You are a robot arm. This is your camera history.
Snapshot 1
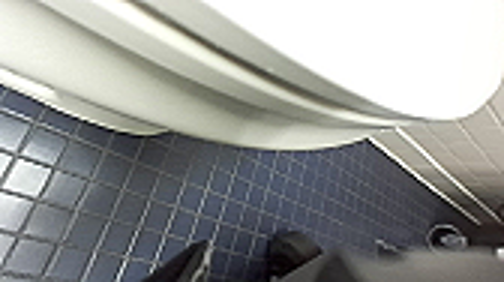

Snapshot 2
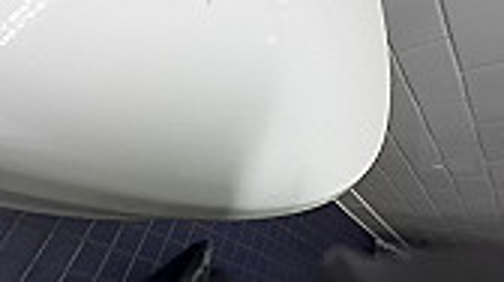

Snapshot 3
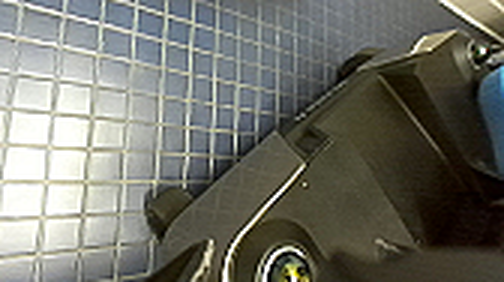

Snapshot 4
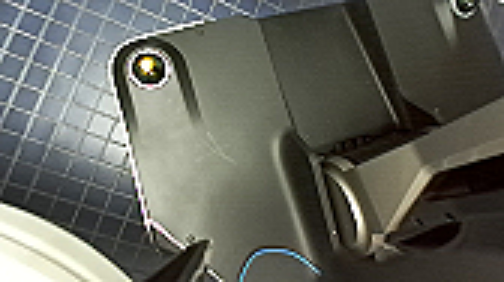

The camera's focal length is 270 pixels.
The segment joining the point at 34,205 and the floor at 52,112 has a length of 20.1 cm.
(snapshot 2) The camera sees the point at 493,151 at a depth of 61.3 cm.
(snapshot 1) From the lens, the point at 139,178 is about 50.5 cm away.
